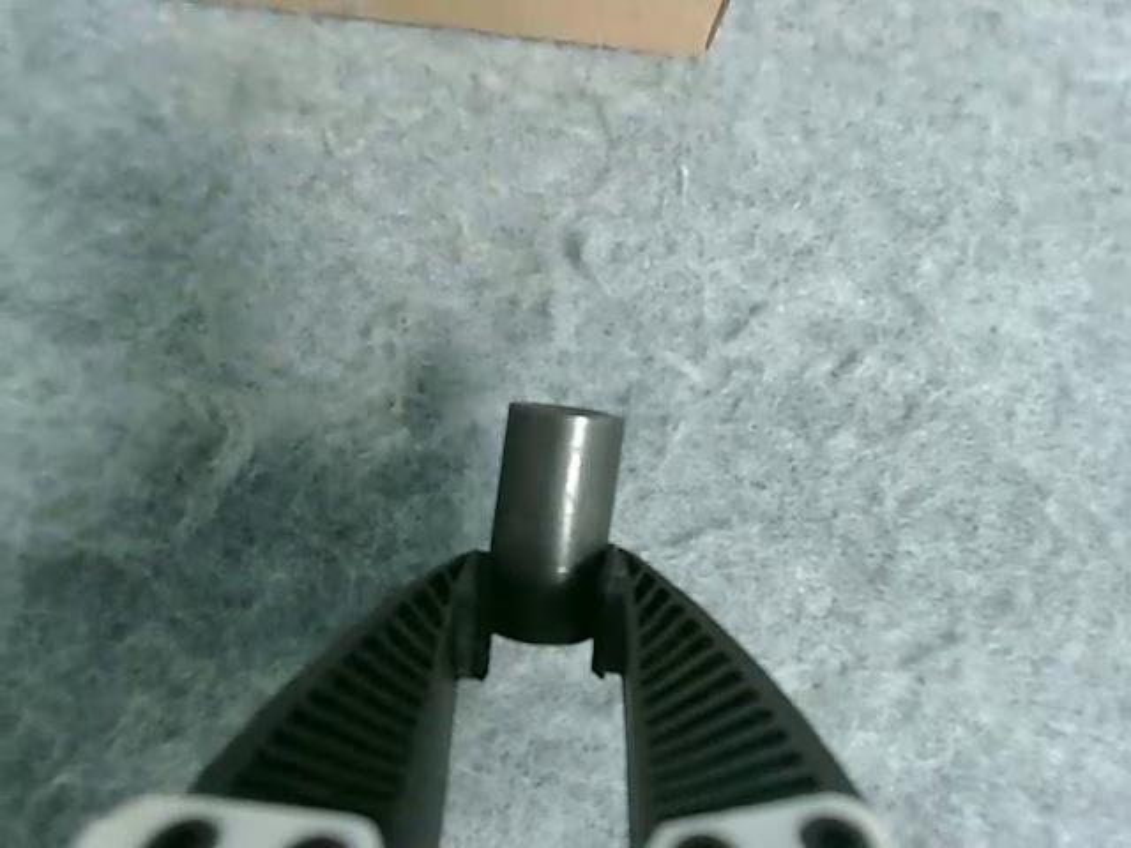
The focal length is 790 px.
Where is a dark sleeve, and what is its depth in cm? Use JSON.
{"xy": [559, 504], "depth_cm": 12.1}
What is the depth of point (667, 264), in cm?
20.0
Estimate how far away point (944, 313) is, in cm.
20.6
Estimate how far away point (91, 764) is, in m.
0.148
